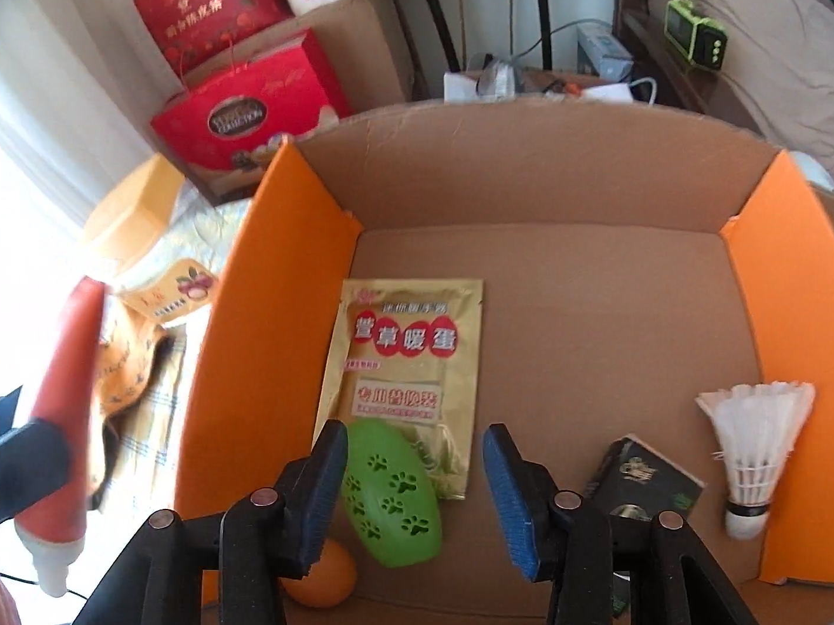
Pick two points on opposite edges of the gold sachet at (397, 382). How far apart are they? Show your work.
Real size ≈ 8.5 cm
Edges: (325, 374), (476, 391)
Size in the image = √((476 - 325)² + (391 - 374)²) = 152 px
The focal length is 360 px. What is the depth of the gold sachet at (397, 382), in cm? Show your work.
Depth = focal length × real size / size in the image = 360 × 8.5 / 152 = 20.1 cm
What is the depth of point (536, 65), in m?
0.680
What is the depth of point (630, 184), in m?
0.172
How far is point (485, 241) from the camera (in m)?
0.219
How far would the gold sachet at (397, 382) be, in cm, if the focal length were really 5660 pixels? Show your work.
Depth = focal length × real size / size in the image = 5660 × 8.5 / 152 = 316.5 cm
